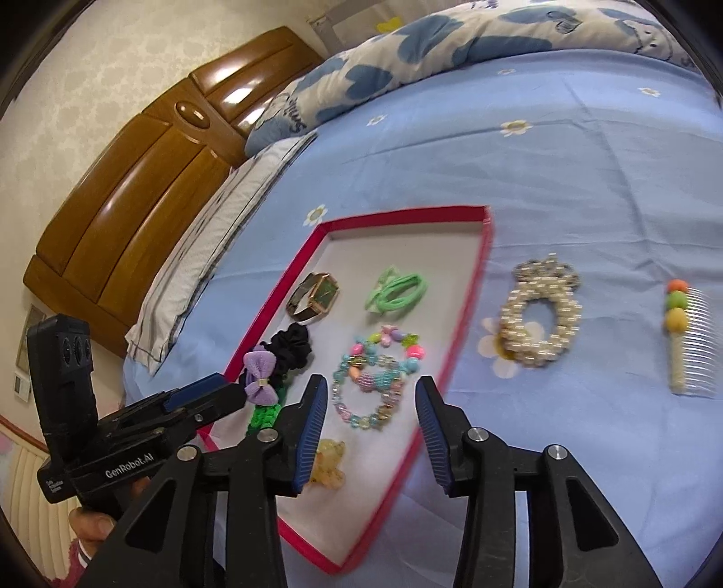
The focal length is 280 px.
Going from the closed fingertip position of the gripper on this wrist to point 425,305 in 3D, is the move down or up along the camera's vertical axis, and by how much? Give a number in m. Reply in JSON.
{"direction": "up", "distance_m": 0.040}

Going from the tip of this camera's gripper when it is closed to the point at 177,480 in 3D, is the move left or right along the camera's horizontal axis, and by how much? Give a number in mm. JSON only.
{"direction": "left", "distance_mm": 53}

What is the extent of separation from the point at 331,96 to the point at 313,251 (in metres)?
0.643

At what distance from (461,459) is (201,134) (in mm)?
1229

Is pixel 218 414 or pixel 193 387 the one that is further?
pixel 193 387

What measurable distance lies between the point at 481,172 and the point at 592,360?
23.1cm

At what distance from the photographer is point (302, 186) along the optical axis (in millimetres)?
516

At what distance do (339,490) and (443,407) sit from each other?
0.124 metres

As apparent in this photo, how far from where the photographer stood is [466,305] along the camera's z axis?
173 mm

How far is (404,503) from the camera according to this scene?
0.141m

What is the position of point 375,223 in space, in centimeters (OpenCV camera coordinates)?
(0.8, -9.6, 29.6)

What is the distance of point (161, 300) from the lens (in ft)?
1.617

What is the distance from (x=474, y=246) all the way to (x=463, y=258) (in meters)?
0.016

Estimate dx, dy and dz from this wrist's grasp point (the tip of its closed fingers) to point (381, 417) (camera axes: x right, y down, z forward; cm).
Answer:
(0.8, 3.7, 5.3)

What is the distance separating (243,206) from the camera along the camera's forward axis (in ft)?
1.959

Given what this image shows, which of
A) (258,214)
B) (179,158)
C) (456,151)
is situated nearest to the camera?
(456,151)

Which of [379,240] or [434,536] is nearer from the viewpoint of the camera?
[434,536]

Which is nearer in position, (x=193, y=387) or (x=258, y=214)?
(x=193, y=387)

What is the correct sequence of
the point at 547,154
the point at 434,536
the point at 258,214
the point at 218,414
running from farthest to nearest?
1. the point at 258,214
2. the point at 547,154
3. the point at 218,414
4. the point at 434,536

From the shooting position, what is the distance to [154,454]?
95mm

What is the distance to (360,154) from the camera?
44.7 cm

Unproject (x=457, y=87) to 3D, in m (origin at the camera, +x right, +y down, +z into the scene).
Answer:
(0.192, -0.481, 0.433)

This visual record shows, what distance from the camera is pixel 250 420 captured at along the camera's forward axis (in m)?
0.227

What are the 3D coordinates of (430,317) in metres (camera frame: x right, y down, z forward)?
(0.048, 0.005, 0.210)

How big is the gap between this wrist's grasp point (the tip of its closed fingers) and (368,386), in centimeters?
7.1

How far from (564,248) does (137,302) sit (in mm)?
1075

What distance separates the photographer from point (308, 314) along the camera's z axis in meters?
0.269
